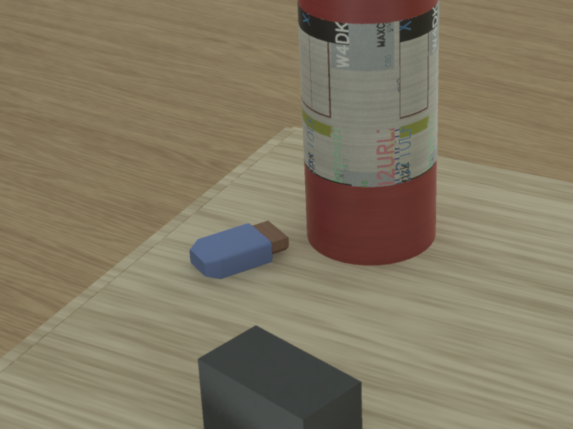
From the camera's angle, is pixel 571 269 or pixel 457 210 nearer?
pixel 571 269

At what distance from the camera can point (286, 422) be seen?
461 mm

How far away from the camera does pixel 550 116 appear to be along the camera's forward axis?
3324 millimetres

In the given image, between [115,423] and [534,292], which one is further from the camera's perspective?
[534,292]

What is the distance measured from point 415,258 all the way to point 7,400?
0.19m

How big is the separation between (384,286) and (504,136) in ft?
8.84

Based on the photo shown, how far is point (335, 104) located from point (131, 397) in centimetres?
15.0

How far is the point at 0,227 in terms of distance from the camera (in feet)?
9.69

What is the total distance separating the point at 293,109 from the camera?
3420 millimetres

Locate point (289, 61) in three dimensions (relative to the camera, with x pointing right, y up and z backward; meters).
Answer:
(0.007, 0.417, -3.697)

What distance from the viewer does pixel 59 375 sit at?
0.55 metres

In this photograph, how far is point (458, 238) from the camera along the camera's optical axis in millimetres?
627

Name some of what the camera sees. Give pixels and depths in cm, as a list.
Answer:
- plug (237, 249): 60.5 cm

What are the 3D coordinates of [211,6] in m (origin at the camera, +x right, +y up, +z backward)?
(-0.225, 0.624, -4.090)

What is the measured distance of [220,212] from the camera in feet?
2.16

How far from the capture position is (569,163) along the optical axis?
10.178 feet

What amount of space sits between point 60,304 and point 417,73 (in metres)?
2.17

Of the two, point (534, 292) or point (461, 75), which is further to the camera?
point (461, 75)
